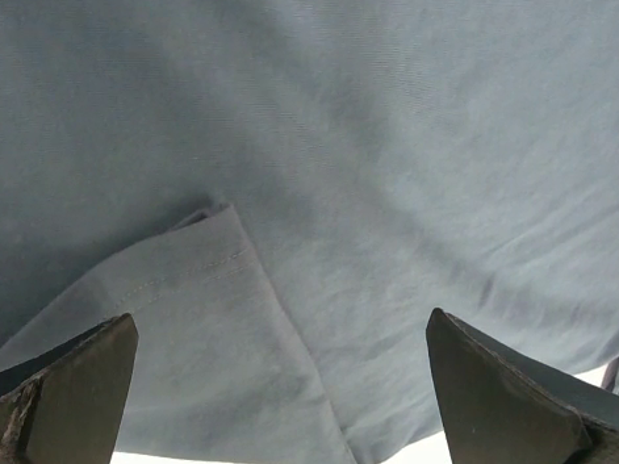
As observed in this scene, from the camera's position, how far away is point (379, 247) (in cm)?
20.4

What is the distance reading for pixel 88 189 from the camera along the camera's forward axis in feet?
0.48

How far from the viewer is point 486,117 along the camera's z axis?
19.6 cm

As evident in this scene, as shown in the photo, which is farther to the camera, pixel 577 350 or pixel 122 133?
pixel 577 350

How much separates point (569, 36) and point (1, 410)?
0.690 feet

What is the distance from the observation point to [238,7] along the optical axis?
0.463 ft

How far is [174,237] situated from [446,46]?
0.356ft

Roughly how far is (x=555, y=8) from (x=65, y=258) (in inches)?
7.24

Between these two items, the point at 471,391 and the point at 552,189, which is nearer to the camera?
the point at 471,391

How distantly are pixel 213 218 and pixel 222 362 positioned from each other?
6.0cm

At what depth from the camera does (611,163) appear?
24.0cm

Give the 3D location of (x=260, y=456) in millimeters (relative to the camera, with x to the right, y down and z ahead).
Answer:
(-23, 105, 233)

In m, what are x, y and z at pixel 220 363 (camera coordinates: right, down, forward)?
(-0.034, 0.050, 0.193)

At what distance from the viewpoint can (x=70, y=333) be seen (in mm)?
159

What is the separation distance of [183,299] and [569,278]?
0.666 feet

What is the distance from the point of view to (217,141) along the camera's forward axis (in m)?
0.16

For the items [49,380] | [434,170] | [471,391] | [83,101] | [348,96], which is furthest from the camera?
[434,170]

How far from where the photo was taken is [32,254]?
0.15 m

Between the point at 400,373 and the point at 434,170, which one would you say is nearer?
the point at 434,170

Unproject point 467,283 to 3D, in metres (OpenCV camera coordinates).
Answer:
(0.072, 0.024, 0.237)

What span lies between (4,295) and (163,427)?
0.271 ft

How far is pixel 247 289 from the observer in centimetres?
18.3

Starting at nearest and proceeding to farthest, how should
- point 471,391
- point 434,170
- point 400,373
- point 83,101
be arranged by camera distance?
point 471,391 → point 83,101 → point 434,170 → point 400,373
